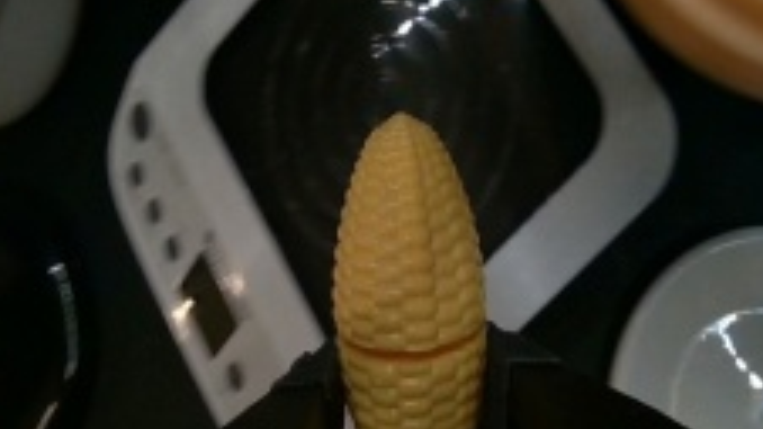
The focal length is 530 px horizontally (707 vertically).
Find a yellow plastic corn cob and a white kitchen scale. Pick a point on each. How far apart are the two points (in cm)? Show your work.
Yellow plastic corn cob: at (403, 295), depth ≈ 11.5 cm
White kitchen scale: at (524, 79), depth ≈ 21.8 cm
Offset across the image ≈ 8.5 cm
Depth offset = 21.8 − 11.5 = 10.3 cm
Total distance = √(offset across the image² + depth offset²) = √(8.5² + 10.3²) = 13.4 cm
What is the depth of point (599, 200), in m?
0.21
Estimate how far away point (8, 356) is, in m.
0.25
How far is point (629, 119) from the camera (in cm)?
20.7
